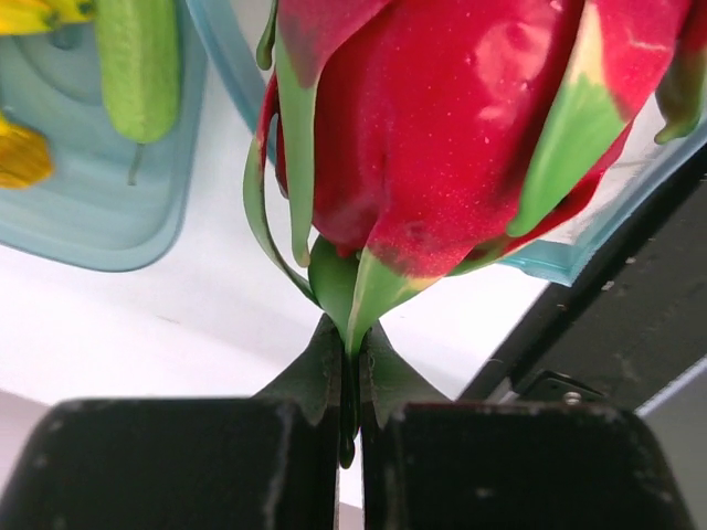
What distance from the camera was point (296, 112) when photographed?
0.089 m

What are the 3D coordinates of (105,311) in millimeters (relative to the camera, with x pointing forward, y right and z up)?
(461, -271, -47)

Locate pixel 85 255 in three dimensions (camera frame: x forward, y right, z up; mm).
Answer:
(416, -264, 12)

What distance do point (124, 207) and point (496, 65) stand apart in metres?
0.375

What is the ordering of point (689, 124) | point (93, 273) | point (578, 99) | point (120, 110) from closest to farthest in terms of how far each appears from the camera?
point (578, 99)
point (689, 124)
point (120, 110)
point (93, 273)

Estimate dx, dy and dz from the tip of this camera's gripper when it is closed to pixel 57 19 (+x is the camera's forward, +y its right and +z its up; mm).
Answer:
(98, -171, 162)

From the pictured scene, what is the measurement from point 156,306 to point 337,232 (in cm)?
39.4

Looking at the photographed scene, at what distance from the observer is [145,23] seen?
253mm

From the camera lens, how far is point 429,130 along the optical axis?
0.264 feet

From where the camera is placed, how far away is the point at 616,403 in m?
0.423

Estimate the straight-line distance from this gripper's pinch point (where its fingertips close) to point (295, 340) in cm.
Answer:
30.7

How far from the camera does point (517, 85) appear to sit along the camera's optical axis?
0.241ft

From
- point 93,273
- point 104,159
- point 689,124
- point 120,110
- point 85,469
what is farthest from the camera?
point 93,273

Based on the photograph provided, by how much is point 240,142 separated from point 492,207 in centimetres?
28.1

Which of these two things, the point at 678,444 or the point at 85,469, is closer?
the point at 85,469

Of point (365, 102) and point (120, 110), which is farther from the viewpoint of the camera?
point (120, 110)

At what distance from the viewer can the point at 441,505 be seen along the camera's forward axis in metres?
0.030

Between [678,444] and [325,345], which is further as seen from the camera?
[678,444]

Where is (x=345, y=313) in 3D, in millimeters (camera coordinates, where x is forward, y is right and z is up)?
(115, -3, -12)

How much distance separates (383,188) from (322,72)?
0.084 ft

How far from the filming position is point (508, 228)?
3.70 inches

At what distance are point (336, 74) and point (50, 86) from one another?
345 millimetres

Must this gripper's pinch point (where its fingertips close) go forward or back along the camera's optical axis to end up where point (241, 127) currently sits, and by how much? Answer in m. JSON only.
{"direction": "forward", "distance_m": 0.177}

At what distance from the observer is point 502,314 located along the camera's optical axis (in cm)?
39.2

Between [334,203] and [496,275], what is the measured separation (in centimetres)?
29.5

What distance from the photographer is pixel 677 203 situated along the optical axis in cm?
31.4

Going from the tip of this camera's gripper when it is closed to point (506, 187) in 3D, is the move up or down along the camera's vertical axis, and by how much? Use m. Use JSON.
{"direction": "up", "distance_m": 0.035}
